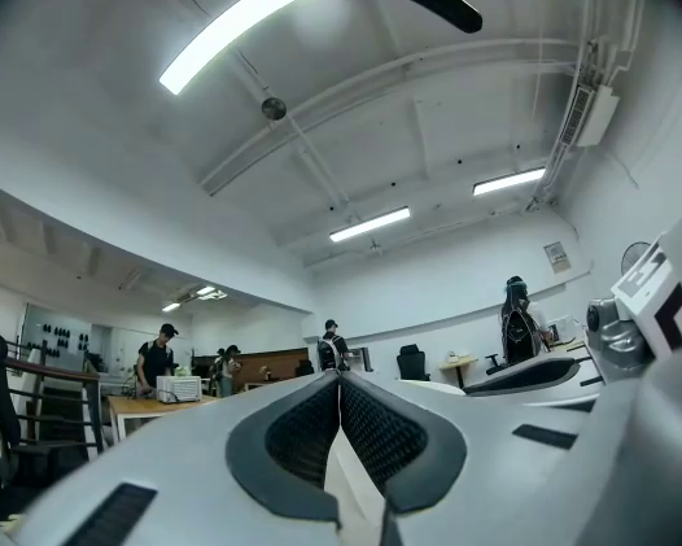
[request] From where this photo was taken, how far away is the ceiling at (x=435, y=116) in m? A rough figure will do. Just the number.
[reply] 1.8
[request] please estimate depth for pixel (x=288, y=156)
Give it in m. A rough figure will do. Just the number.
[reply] 2.1
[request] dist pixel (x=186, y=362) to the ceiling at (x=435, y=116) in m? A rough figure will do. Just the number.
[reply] 7.4
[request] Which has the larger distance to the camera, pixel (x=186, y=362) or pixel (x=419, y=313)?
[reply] pixel (x=186, y=362)
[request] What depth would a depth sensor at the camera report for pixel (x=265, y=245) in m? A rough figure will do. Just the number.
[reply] 3.0
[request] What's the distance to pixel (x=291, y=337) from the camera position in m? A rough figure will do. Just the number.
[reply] 4.1
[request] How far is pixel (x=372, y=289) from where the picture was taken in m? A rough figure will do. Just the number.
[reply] 3.7
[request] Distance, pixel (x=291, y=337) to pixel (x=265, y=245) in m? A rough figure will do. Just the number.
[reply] 2.2
